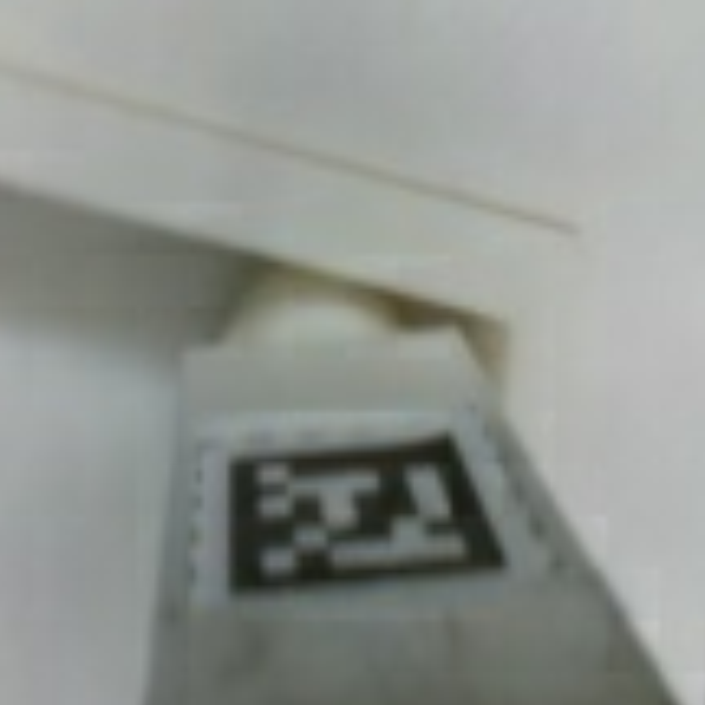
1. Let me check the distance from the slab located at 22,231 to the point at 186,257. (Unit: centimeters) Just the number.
2.2
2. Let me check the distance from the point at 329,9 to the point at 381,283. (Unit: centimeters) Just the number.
1.8
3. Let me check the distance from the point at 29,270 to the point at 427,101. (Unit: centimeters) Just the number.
5.9
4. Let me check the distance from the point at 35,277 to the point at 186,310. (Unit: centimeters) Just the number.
2.1
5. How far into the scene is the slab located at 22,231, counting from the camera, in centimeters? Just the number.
13.8
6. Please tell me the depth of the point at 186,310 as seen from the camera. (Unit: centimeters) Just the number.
14.0
